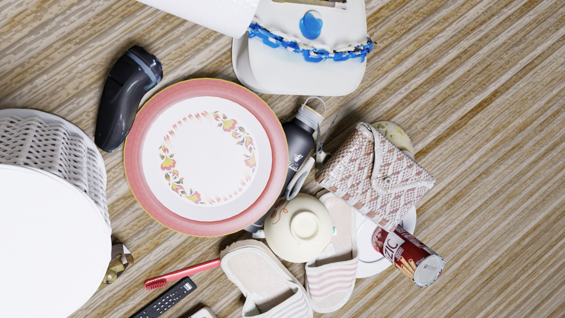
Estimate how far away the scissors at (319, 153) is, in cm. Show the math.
Edge pixels: (339, 110), (292, 198)
Real size across the view: about 15.7 cm
Apparent size = sqrt((339 - 292)^2 + (198 - 110)^2) = 100 px
Focal length: about 410 px
Depth = focal length * real size / apparent size = 410 * 15.7 / 100 = 64.4 cm
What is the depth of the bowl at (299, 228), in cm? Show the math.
Edge pixels: (263, 229), (334, 229)
Real size across the view: about 11.4 cm
Apparent size = 334 - 263 = 71 px
Depth = focal length * real size / apparent size = 410 * 11.4 / 71 = 65.8 cm
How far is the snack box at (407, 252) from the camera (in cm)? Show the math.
Edge pixels: (375, 229), (438, 277)
Real size across the view: about 15.0 cm
Apparent size = sqrt((438 - 375)^2 + (277 - 229)^2) = 79 px
Depth = focal length * real size / apparent size = 410 * 15.0 / 79 = 77.8 cm
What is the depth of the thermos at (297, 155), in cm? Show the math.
Edge pixels: (309, 96), (256, 231)
Real size across the view: about 22.6 cm
Apparent size = sqrt((309 - 256)^2 + (231 - 96)^2) = 145 px
Depth = focal length * real size / apparent size = 410 * 22.6 / 145 = 63.9 cm
